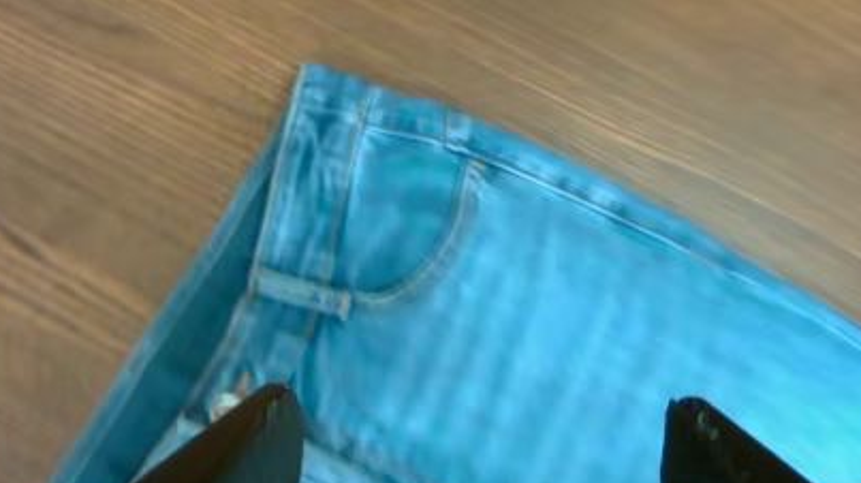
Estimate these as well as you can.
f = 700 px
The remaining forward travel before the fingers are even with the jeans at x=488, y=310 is 0.23 m.
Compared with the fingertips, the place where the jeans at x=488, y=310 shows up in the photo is higher.
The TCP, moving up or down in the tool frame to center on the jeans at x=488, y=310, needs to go 0.16 m down.
